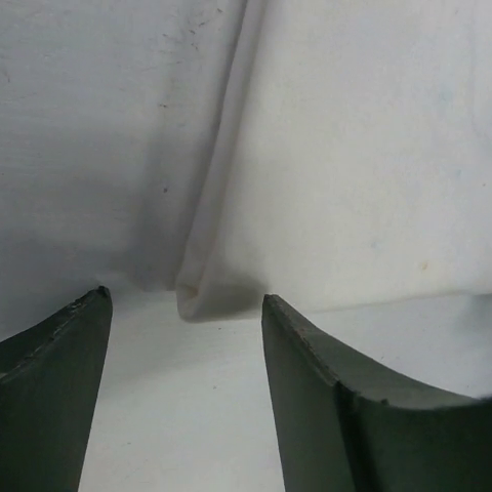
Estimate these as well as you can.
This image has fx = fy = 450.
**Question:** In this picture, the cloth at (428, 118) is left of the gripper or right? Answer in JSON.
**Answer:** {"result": "right"}

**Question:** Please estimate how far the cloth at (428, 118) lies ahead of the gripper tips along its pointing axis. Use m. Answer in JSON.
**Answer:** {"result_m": 0.081}

